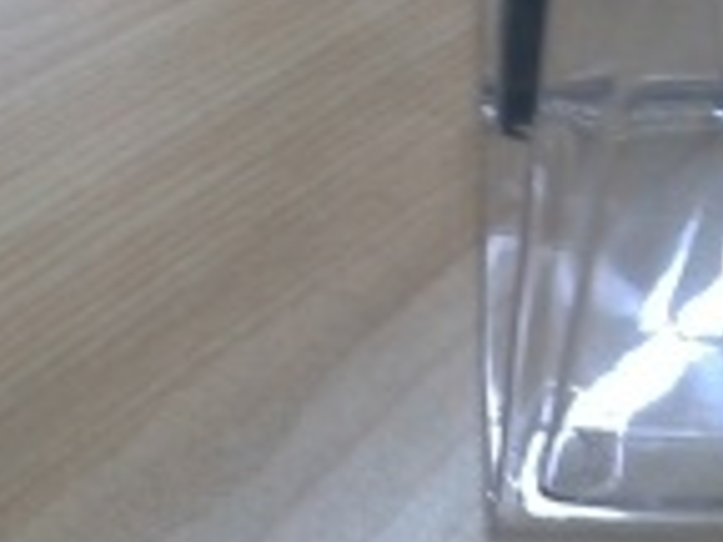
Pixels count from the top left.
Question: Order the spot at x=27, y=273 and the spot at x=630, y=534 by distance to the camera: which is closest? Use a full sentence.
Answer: Of the spot at x=27, y=273 and the spot at x=630, y=534, the lower depth value goes to the spot at x=630, y=534.

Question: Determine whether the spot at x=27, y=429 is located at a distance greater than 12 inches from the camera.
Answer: No

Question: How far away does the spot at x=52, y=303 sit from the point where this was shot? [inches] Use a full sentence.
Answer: Along the camera's viewing axis, the spot at x=52, y=303 is 6.7 inches out.

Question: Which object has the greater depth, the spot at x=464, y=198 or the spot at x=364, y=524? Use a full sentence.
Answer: Of the two, the spot at x=464, y=198 and the spot at x=364, y=524, the farther is the spot at x=464, y=198.

